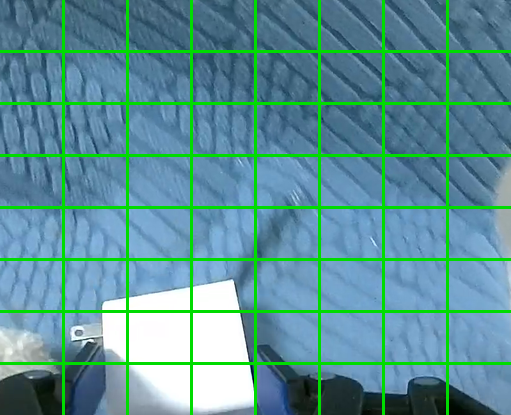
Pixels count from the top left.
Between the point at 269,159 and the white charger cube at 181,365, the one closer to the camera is the white charger cube at 181,365.
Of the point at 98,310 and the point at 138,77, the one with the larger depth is the point at 138,77.
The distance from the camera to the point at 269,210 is 230 millimeters.
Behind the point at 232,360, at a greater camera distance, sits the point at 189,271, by 73 millimeters.
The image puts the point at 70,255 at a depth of 205 millimeters.
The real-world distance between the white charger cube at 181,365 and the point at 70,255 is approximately 100 millimeters.
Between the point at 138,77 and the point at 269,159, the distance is 80 millimeters.
